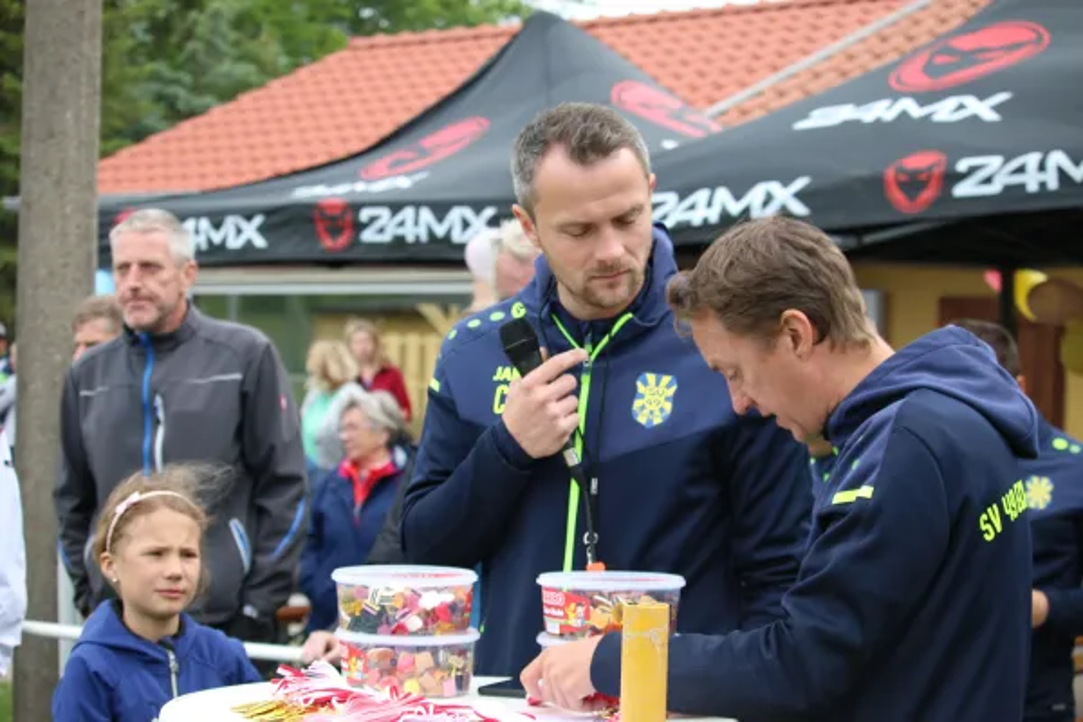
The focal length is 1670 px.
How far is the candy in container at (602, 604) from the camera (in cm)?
265.8
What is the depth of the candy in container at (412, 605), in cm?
272.9
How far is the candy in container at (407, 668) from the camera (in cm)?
271.9
